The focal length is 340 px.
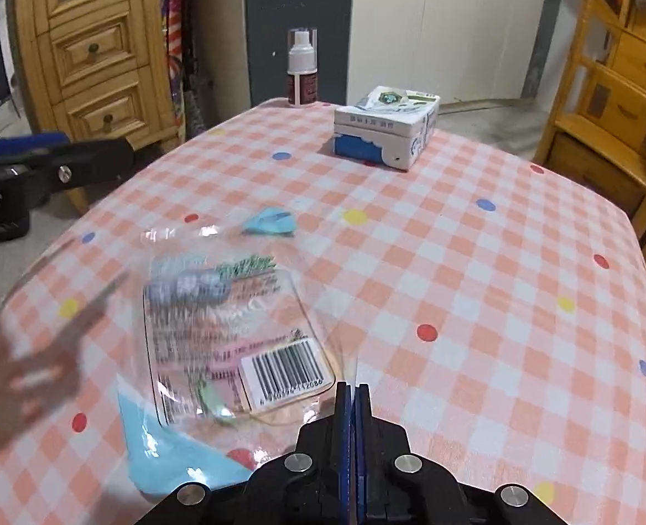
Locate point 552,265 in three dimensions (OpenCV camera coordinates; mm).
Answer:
(146, -3, 183)

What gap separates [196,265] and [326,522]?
0.497ft

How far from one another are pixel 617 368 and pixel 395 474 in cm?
15.5

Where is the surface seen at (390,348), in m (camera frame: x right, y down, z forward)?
(0.029, 0.037, 0.142)

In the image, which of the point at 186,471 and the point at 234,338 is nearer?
the point at 186,471

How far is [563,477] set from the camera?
3.66 inches

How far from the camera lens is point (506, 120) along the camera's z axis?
1.642m

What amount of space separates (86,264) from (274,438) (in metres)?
0.171

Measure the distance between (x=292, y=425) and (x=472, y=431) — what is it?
0.071 m

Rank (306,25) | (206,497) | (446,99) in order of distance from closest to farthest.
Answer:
1. (206,497)
2. (306,25)
3. (446,99)

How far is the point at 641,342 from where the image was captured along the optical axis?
0.455 ft

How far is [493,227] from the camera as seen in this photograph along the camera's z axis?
0.679 feet

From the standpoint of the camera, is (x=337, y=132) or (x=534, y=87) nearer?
(x=337, y=132)

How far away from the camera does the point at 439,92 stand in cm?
146.1

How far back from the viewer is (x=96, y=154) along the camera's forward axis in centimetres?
10.8

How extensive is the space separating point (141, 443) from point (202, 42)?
1.361 meters

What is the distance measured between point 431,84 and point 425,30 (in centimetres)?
29.6

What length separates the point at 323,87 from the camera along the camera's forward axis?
1.100m

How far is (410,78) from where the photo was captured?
1.306 metres

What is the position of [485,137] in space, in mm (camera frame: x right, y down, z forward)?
(745, -618, 1411)

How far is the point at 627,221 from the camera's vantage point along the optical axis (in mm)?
247

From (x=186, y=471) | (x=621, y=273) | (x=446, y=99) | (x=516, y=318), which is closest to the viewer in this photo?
(x=186, y=471)

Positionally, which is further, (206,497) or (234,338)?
(234,338)
